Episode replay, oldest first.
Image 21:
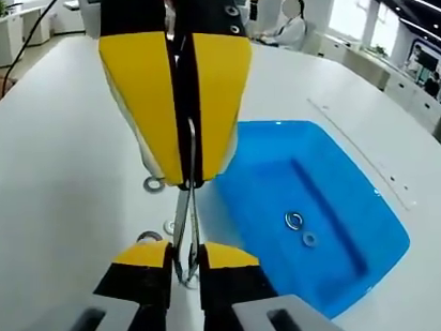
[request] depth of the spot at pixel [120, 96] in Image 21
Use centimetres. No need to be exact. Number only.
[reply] 6
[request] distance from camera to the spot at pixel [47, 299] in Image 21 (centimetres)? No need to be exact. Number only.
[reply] 10
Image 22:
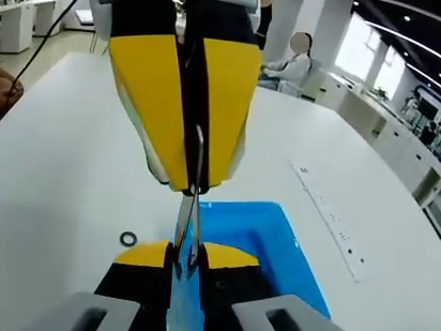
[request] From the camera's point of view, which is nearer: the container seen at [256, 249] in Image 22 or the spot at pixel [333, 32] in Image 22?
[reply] container seen at [256, 249] in Image 22
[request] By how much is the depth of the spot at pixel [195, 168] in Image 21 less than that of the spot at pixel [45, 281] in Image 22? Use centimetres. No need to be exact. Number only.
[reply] 8
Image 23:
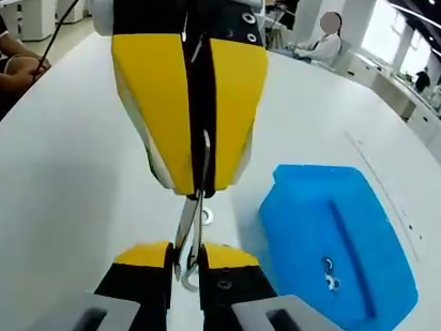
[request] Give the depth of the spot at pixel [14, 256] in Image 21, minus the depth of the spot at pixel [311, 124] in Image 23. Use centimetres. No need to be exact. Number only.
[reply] -27
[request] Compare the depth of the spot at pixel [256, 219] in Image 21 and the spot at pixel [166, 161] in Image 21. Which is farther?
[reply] spot at pixel [256, 219] in Image 21
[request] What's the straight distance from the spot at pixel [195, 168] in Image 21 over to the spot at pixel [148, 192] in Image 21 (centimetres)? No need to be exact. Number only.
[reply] 13
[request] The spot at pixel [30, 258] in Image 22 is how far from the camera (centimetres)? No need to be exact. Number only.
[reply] 15
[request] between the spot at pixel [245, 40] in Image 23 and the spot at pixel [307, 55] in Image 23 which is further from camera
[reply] spot at pixel [307, 55] in Image 23
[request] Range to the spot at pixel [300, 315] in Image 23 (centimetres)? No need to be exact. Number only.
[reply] 5
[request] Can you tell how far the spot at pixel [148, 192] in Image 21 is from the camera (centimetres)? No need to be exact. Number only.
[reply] 18
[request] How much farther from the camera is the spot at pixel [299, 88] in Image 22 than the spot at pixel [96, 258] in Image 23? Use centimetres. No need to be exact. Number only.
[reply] 192
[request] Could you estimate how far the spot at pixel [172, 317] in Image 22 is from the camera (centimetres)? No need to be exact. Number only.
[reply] 18
